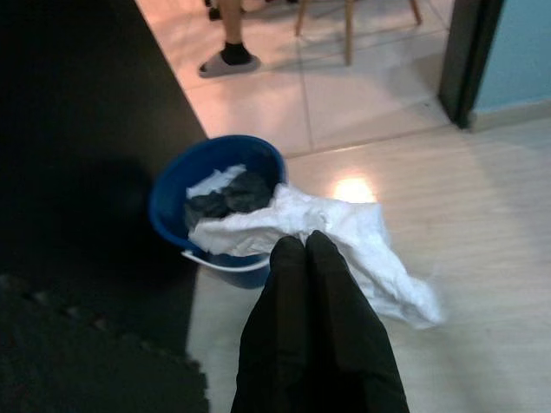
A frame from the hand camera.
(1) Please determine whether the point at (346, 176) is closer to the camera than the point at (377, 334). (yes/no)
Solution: No.
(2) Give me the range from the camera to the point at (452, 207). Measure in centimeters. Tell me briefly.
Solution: 87 cm from the camera.
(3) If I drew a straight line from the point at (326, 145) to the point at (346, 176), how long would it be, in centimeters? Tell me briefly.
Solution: I get 14 cm.
